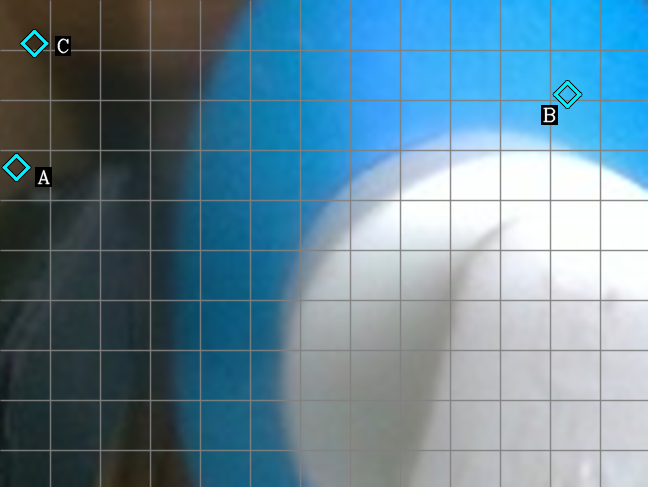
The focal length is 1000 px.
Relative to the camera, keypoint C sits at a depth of 144 mm.
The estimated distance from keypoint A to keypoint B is 67 mm.
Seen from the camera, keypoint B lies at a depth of 78 mm.
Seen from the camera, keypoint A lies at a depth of 116 mm.
